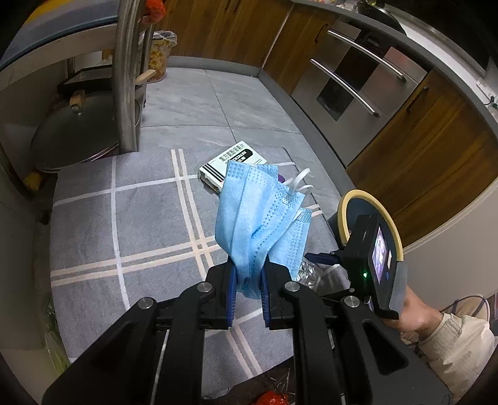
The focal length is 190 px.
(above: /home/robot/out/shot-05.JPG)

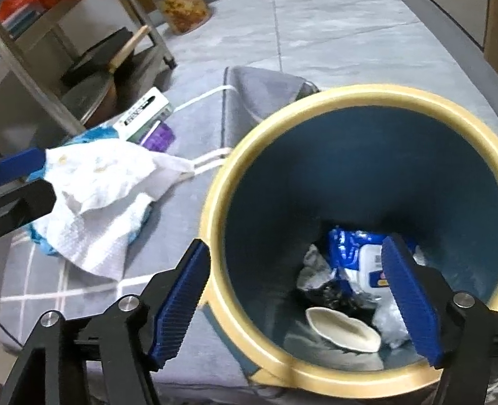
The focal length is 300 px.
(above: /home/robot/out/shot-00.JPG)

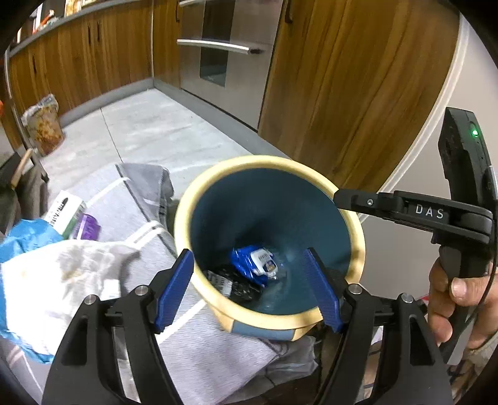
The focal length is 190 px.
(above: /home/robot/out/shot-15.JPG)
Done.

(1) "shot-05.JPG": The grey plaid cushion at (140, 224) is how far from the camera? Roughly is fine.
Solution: Maybe 10 inches.
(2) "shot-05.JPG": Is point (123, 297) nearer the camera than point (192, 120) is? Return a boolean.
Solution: True
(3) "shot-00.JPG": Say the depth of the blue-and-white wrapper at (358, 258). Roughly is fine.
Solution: I'd say 13 inches.
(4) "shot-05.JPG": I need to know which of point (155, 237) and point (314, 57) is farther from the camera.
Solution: Farther: point (314, 57)
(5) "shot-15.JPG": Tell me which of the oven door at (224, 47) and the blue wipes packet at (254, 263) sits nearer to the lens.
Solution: The blue wipes packet is closer.
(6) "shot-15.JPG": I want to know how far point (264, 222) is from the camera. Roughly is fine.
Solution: It's 16 inches away.
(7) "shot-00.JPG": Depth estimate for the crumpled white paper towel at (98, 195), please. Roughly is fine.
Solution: It's roughly 11 inches from the lens.
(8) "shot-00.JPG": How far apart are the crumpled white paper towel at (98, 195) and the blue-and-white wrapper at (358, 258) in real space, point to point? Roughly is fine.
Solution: Best guess: 12 inches.
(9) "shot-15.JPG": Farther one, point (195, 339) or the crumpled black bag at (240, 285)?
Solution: I'd go with the crumpled black bag at (240, 285).
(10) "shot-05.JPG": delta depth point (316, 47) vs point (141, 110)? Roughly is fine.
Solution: Roughly 8 inches farther from the camera.
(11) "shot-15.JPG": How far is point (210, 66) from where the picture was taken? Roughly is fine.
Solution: Somewhere near 25 inches.
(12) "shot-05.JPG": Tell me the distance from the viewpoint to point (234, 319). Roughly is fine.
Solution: 9 inches.
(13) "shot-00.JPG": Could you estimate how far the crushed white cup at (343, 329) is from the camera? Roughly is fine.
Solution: It's about 12 inches away.
